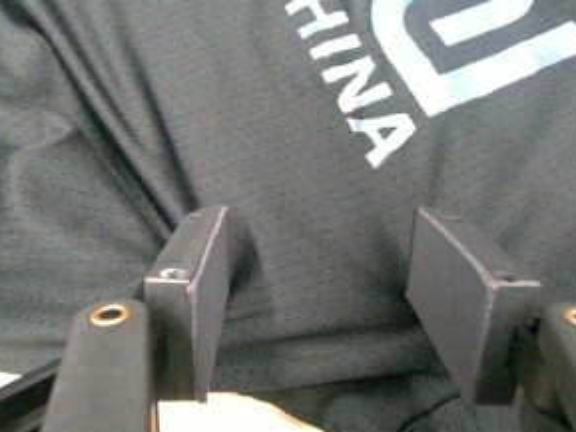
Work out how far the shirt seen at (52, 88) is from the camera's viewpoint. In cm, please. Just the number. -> 11.7
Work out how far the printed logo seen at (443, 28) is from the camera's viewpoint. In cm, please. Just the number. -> 13.8
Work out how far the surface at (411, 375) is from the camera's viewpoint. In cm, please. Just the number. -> 9.1
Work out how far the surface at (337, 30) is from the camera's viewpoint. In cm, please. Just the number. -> 13.7
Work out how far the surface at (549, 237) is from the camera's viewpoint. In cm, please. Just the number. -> 10.1
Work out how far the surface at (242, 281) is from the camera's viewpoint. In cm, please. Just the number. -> 9.5
